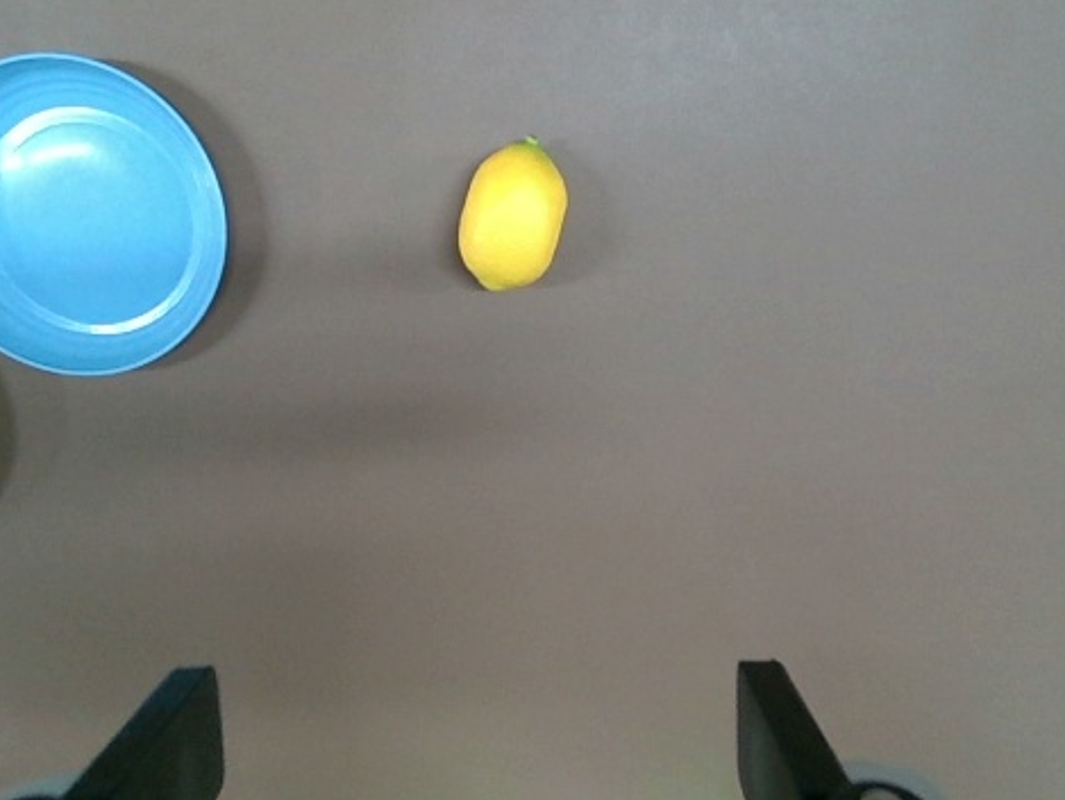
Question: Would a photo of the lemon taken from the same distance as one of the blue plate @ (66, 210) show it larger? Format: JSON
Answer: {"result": "no"}

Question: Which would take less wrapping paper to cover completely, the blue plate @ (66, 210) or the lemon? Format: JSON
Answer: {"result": "the lemon"}

